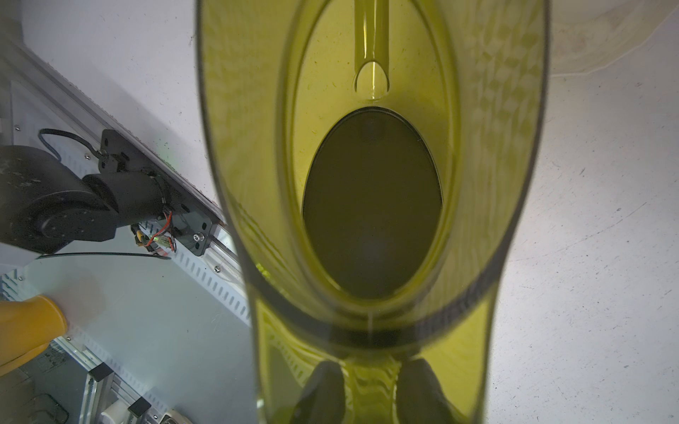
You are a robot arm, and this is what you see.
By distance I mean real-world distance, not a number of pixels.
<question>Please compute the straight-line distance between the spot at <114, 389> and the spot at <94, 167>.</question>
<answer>About 19.2 inches</answer>
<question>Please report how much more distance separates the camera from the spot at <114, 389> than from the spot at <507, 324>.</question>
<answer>About 10.9 inches</answer>
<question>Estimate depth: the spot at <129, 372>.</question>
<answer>About 19.5 inches</answer>
